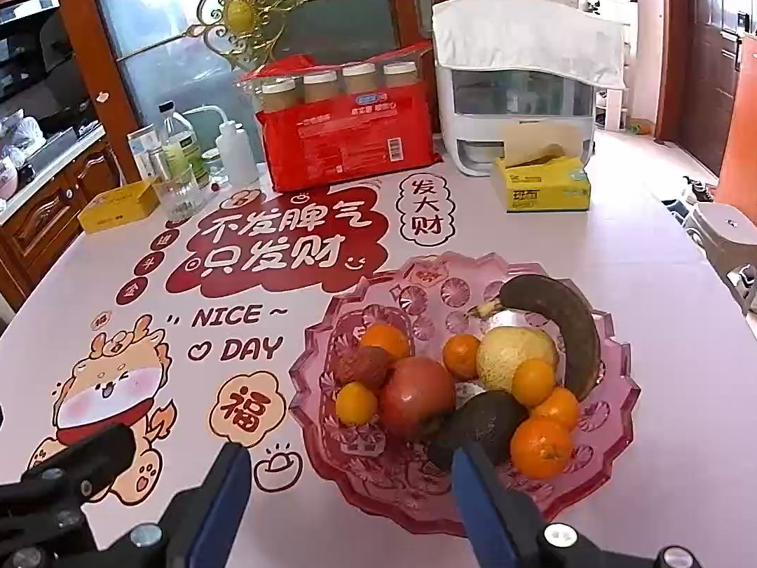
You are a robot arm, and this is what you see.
Input: After turning this image a quarter turn counterclockwise, is the apple above or below the banana?
A. above
B. below
Output: B.
Input: Within the frame, could more equal-width items be lined up side by side to the right of the melon than to its left?
A. yes
B. no
Output: B.
Input: With x increasing rightward, is the step dx from the fruit bowl located at [609, 417] to the image centre positive?
A. yes
B. no
Output: B.
Input: If the centre marker had to be moved to sit on the tissue box located at [543, 189], should the marker go right or left?
A. left
B. right
Output: B.
Input: Is the horizontal gap from the melon to the left edge bigger than half the image width?
A. no
B. yes
Output: B.
